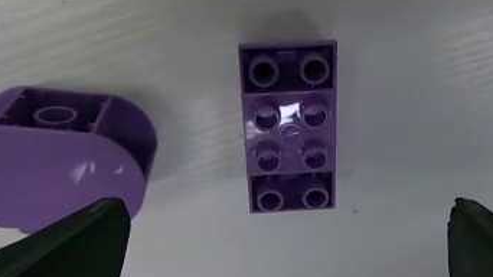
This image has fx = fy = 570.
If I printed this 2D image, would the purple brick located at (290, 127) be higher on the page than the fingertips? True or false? true
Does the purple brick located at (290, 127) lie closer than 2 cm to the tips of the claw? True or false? false
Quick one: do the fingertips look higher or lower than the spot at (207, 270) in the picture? higher
